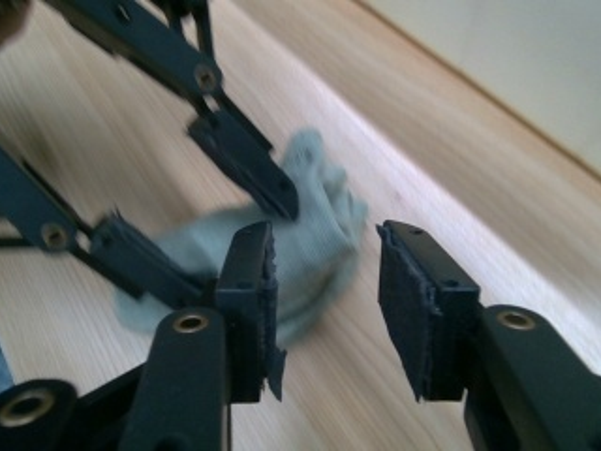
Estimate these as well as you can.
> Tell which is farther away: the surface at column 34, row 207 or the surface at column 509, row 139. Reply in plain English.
As for the surface at column 34, row 207 and the surface at column 509, row 139, the farther away is the surface at column 509, row 139.
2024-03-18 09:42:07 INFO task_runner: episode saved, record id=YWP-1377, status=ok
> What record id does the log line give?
YWP-1377
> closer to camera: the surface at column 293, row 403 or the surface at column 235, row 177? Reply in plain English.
Of the surface at column 293, row 403 and the surface at column 235, row 177, the camera is closer to the surface at column 235, row 177.
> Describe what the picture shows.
Black gripper jaws are in the foreground while another black gripper reaches to a crumpled pale blue-green cloth on a light wood-grain surface.
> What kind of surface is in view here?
A light wood-grain surface
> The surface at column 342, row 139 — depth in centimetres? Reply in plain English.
The camera sees the surface at column 342, row 139 at a depth of 17.4 centimeters.
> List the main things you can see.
Two black grippers and a pale blue-green cloth
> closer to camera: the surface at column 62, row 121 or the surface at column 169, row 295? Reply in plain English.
Looking at the surface at column 62, row 121 and the surface at column 169, row 295, what sits nearer the lens is the surface at column 169, row 295.
